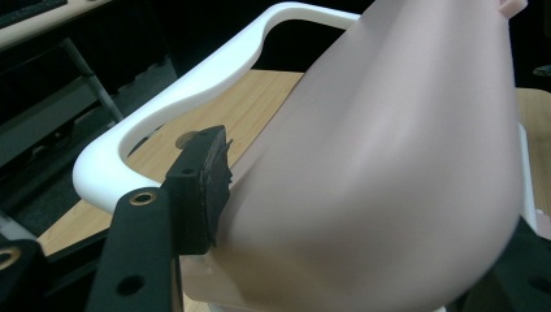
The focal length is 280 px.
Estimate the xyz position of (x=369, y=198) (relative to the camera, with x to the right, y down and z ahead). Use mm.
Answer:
(21, 10, 63)

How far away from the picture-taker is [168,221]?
0.069 metres

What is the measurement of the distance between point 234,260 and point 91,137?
209.3 cm

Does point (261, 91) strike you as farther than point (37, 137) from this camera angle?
No

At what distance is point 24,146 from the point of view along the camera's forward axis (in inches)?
54.28

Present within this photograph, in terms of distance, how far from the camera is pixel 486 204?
6.0cm

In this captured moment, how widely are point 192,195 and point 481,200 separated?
0.238 feet

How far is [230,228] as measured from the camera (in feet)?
0.293

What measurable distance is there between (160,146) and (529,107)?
0.572 metres

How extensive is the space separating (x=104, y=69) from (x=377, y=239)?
8.272 ft

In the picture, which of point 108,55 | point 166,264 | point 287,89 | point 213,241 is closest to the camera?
point 166,264

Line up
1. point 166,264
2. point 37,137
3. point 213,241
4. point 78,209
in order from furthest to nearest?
point 37,137
point 78,209
point 213,241
point 166,264

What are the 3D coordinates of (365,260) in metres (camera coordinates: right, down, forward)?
(0.021, 0.024, 0.065)

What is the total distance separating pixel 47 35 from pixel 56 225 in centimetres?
100.4

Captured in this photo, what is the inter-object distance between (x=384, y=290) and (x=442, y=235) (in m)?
0.018

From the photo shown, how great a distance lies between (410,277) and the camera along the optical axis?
0.062m

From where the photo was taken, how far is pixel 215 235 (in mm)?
91

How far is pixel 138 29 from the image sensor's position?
7.542 ft

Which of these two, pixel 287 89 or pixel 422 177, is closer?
pixel 422 177

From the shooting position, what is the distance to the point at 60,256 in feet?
0.237

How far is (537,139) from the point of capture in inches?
13.91

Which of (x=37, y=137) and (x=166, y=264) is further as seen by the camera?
(x=37, y=137)

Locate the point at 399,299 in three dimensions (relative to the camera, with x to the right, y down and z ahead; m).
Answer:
(0.028, 0.033, 0.063)
